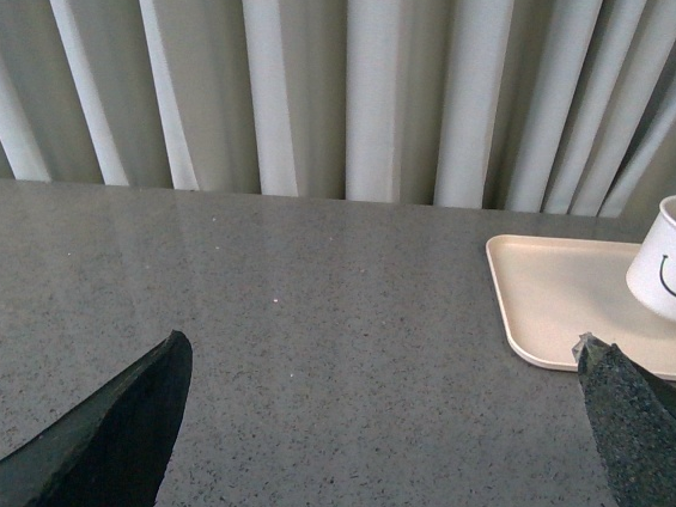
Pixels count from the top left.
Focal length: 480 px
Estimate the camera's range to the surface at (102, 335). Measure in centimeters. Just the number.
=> 44.8
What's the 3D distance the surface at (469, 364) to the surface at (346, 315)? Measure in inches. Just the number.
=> 5.0
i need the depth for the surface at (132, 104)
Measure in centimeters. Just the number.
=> 67.9
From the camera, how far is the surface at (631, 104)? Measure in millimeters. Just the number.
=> 568
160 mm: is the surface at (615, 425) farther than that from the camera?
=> no
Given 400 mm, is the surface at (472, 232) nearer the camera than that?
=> no
